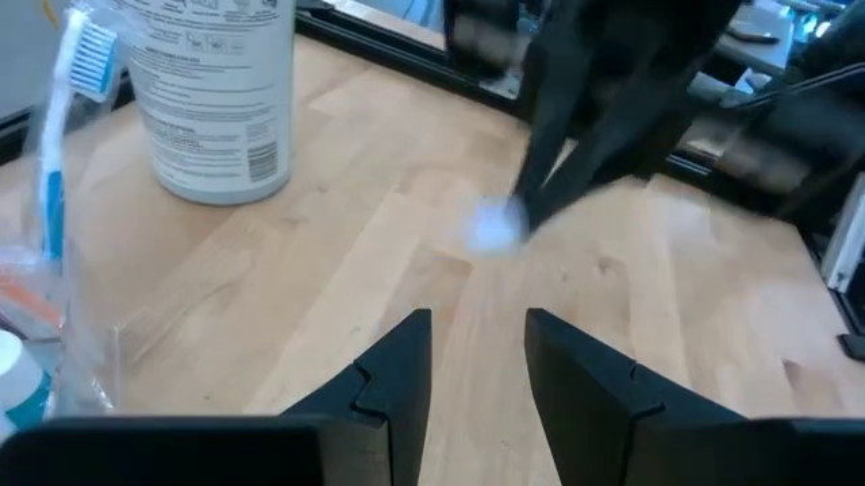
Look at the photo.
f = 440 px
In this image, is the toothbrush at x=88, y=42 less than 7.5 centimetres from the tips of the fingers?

No.

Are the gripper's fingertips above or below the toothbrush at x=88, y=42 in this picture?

Below.

